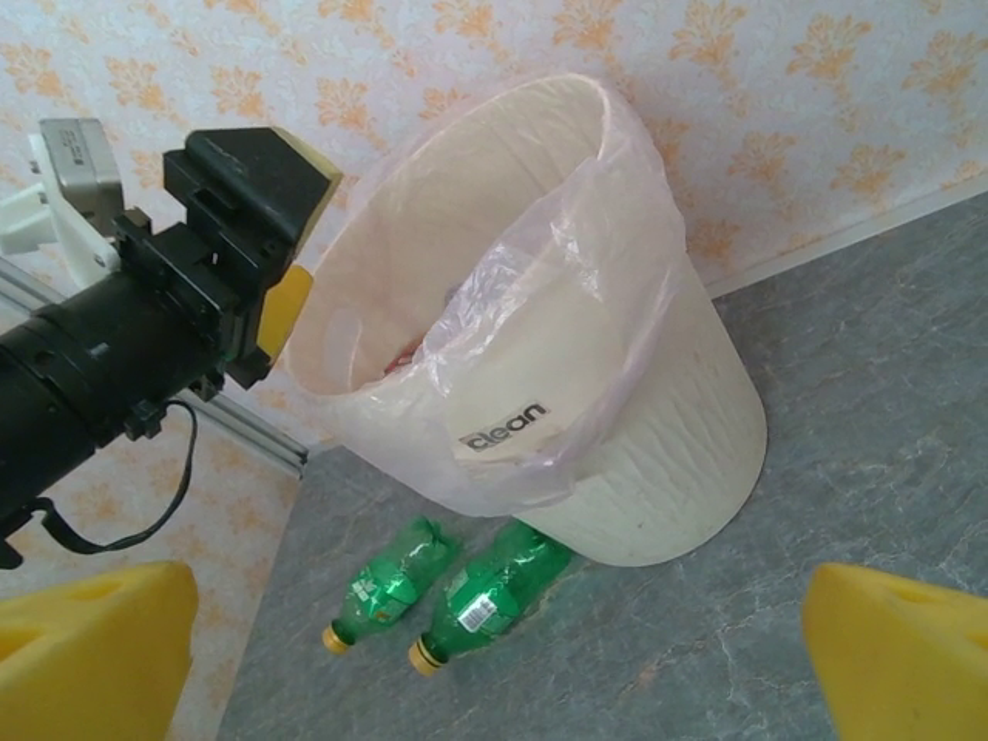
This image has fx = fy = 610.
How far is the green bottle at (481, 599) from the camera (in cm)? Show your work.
Actual size ≈ 6.2 cm
Edge pixels: (457, 575), (510, 626)
Size in the image = √((510 − 457)² + (626 − 575)²) = 74 px
Distance from the camera = focal length × actual size / size in the image = 610 × 6.2 / 74 = 51.1 cm
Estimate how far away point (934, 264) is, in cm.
48.3
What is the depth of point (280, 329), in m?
0.34
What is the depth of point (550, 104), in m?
0.42
